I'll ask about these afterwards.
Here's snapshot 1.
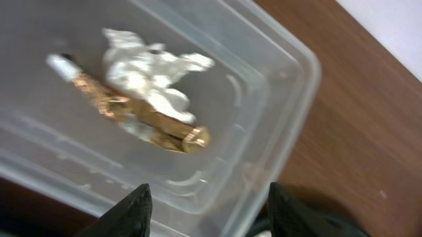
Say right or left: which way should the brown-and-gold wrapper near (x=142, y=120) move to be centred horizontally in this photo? right
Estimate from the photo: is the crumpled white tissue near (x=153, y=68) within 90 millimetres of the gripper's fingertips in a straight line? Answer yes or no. no
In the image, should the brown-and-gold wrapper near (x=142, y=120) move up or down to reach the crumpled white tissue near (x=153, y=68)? up
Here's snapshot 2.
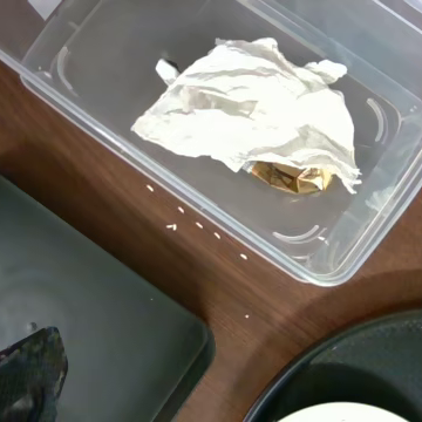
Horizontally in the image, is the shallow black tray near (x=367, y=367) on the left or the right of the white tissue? right
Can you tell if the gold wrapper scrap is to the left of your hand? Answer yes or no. no
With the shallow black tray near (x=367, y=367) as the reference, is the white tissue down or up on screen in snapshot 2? up
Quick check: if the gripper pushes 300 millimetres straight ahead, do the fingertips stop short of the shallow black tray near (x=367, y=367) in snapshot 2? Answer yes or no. no
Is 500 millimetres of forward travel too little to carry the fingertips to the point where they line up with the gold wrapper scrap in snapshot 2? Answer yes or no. no
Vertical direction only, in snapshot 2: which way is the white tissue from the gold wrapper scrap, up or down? up
